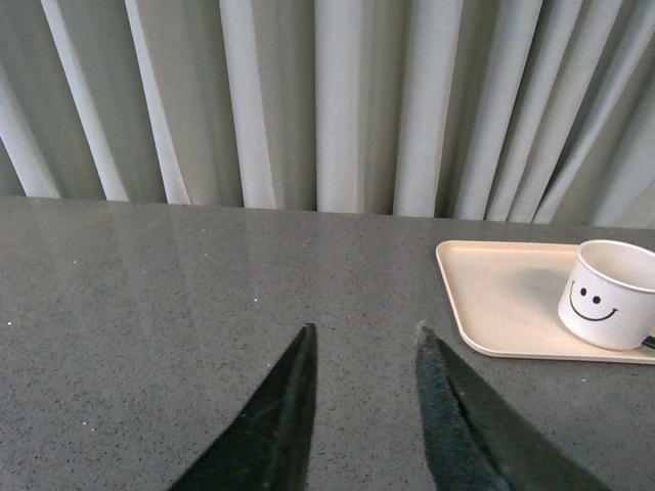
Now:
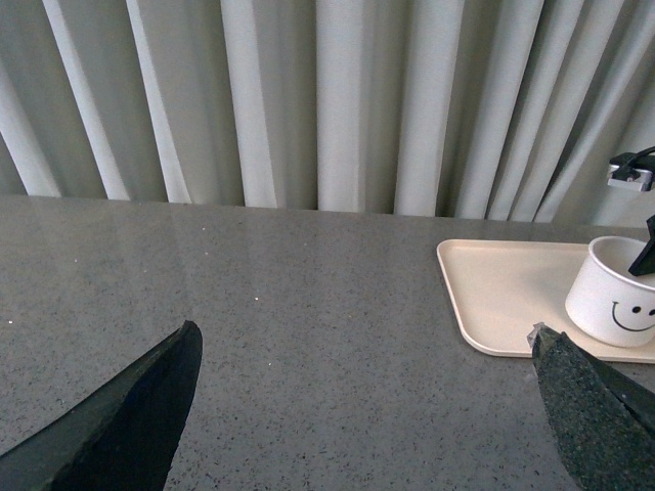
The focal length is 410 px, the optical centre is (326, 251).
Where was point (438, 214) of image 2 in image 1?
[437, 215]
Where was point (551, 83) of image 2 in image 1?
[549, 84]
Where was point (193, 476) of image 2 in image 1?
hidden
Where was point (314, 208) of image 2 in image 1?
[313, 209]
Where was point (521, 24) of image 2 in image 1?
[519, 25]
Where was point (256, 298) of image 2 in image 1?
[255, 299]
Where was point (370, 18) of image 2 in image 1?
[369, 20]
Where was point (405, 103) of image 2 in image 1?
[404, 105]
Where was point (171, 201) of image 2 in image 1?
[170, 202]
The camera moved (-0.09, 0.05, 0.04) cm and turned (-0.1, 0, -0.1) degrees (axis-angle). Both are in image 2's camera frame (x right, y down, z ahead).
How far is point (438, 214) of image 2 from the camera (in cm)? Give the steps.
Match in image 1: (437, 215)
Lens distortion: small
With the camera's turn undone = (437, 215) rotated by (0.1, 0, 0.1) degrees = (437, 214)
Parallax in x = 437 − 438 = -1 px, too small to triangulate
Estimated depth ≈ 72.4 cm
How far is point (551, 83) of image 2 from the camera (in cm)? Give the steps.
Match in image 1: (549, 84)
Lens distortion: small
With the camera's turn undone = (549, 84) rotated by (0.1, 0, 0.1) degrees = (549, 84)
Parallax in x = 549 − 551 = -2 px, too small to triangulate
Estimated depth ≈ 53.9 cm
